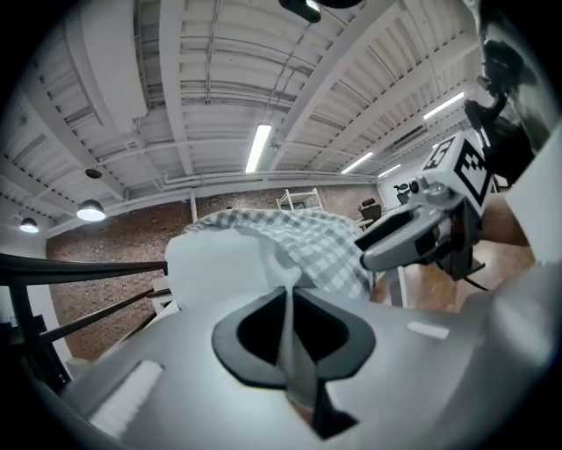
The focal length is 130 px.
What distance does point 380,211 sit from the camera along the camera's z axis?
2.772 metres

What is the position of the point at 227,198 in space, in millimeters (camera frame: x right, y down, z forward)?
(-1430, -581, 3168)

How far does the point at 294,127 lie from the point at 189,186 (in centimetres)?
267.9

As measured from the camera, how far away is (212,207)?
2.955 metres

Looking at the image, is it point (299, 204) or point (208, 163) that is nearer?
point (208, 163)

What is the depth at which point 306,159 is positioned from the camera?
375.8 centimetres

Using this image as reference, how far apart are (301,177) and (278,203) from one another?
1.276 m

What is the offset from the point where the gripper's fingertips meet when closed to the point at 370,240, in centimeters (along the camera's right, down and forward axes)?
(10.6, -2.8, 4.9)

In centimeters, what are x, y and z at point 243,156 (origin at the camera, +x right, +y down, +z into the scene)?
(-97.0, -154.3, 288.6)

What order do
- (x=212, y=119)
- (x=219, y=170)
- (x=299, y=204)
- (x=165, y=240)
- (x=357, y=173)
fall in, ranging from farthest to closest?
(x=357, y=173) > (x=299, y=204) > (x=219, y=170) > (x=165, y=240) > (x=212, y=119)

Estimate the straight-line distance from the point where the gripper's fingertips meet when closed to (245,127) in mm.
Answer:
2778

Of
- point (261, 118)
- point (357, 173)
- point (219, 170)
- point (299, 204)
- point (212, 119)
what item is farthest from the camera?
point (357, 173)

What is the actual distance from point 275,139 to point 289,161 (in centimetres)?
112.0

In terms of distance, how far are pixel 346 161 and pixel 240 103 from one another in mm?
4017

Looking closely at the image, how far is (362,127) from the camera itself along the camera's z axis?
2.406 m

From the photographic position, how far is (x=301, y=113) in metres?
1.768

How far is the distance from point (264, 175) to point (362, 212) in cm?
273.7

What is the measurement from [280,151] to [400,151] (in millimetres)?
4460

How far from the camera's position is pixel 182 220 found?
2.607 metres

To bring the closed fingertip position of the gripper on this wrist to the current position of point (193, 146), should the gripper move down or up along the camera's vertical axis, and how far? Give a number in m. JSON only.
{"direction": "up", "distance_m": 1.500}

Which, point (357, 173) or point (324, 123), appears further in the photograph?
point (357, 173)

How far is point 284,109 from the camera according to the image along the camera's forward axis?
6.331ft

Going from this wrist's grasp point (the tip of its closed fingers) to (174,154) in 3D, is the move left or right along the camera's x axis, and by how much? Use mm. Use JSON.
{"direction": "left", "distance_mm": 2157}

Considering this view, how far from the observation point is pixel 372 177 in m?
4.719

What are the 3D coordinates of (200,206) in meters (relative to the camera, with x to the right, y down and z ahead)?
(-2.002, -0.361, 2.851)

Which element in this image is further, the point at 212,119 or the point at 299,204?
the point at 299,204

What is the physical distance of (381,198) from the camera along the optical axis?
565.7 centimetres
